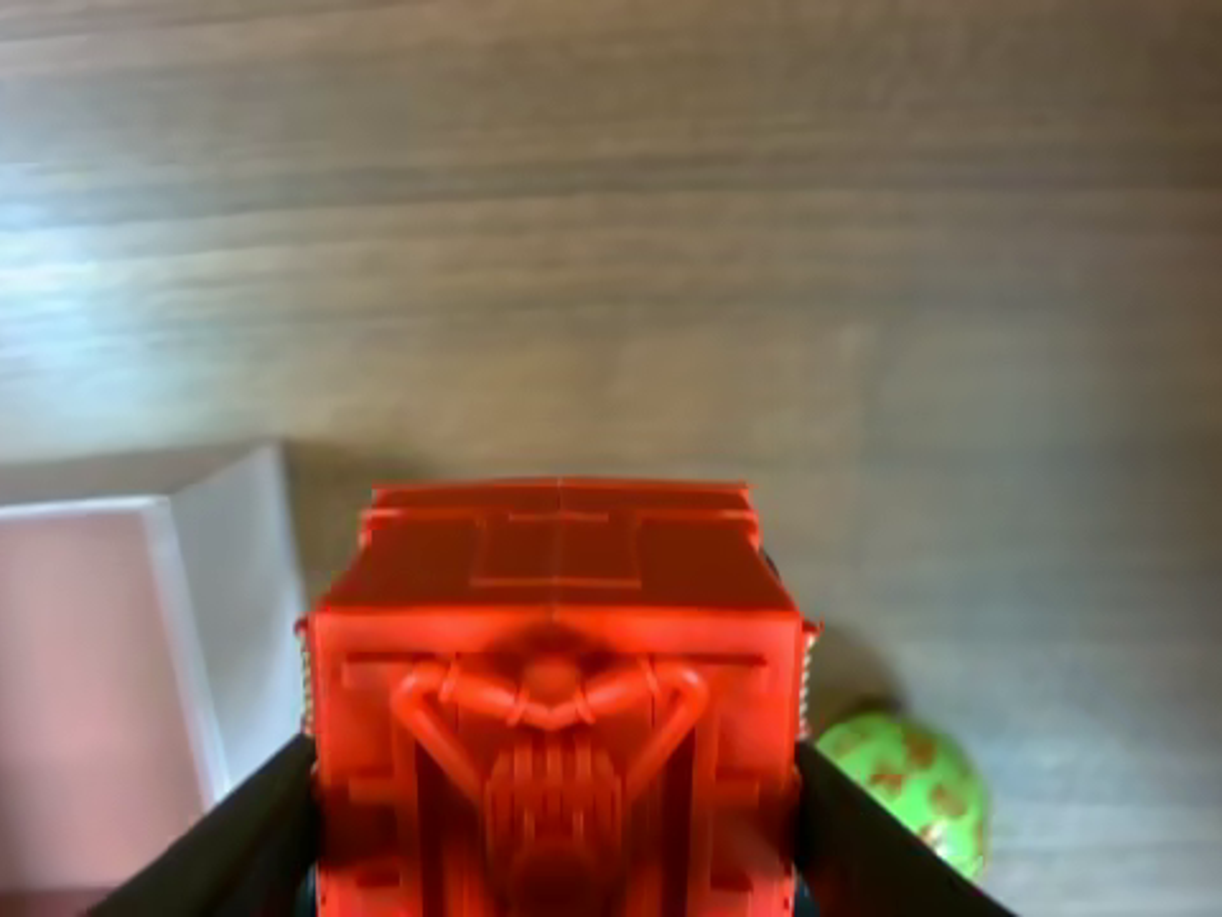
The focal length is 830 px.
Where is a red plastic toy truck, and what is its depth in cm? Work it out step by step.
Position in the image: (556, 632)
Edges: (316, 697), (800, 697)
Size in the image = 800 - 316 = 484 px
Real size ≈ 4.3 cm
Depth = focal length · real size / size in the image = 830 · 4.3 / 484 = 7.4 cm
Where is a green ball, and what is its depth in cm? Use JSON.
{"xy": [899, 760], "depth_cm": 28.9}
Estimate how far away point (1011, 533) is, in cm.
31.9
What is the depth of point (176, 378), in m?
0.308
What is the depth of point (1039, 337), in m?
0.304
